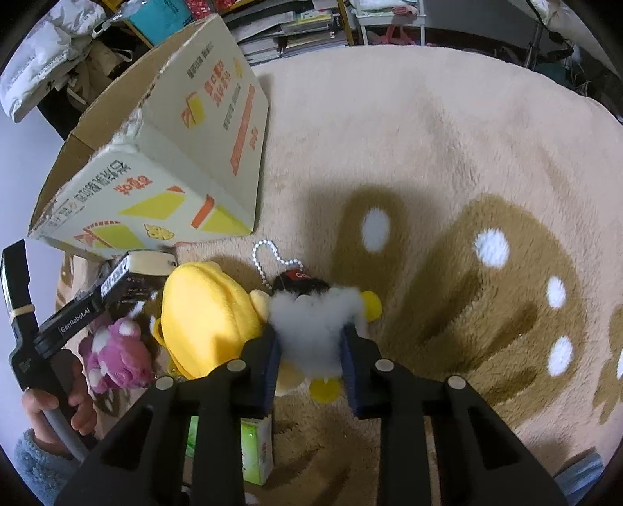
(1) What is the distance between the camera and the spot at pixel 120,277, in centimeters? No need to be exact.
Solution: 13 centimeters
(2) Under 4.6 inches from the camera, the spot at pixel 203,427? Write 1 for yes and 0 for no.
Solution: 1
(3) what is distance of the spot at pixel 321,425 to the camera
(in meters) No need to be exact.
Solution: 0.12 meters
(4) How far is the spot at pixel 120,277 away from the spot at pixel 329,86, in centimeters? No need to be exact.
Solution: 24 centimeters
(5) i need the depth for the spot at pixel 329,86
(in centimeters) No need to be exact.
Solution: 19 centimeters
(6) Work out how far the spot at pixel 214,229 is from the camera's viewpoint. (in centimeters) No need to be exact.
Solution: 15 centimeters
